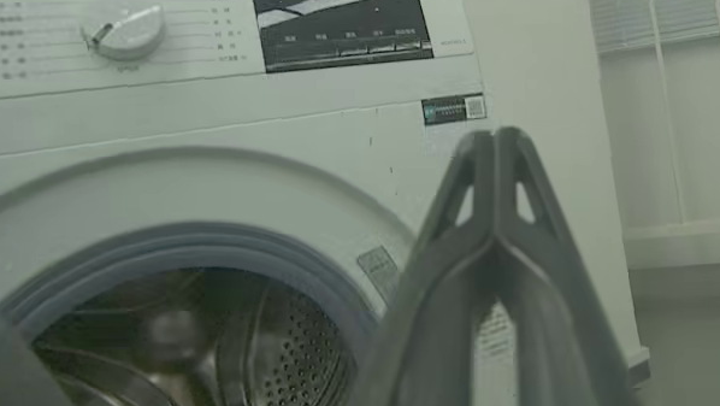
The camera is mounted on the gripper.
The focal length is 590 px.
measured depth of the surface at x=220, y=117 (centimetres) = 50.2
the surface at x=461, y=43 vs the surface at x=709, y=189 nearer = surface at x=461, y=43
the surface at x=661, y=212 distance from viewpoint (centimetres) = 169.0
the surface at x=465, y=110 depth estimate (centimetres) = 55.4
